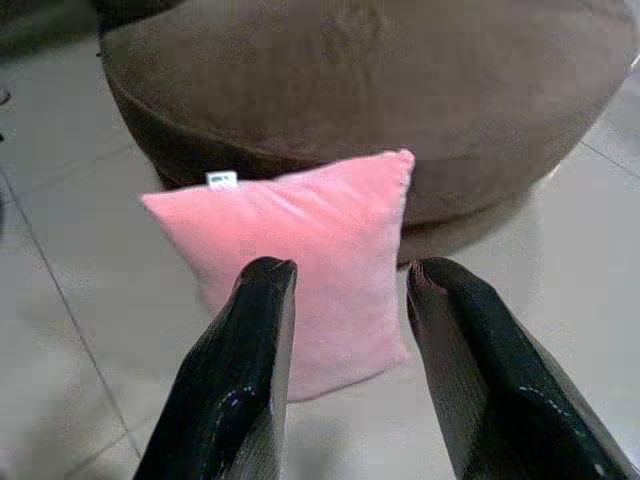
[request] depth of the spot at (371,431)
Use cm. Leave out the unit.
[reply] 59.4
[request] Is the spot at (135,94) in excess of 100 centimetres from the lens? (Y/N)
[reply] N.
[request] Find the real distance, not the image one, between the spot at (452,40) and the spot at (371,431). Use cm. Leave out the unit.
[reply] 54.1
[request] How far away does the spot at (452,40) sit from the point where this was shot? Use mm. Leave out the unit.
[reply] 474
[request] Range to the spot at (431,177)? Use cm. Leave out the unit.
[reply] 47.7
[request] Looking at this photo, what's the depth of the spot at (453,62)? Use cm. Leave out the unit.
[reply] 46.0
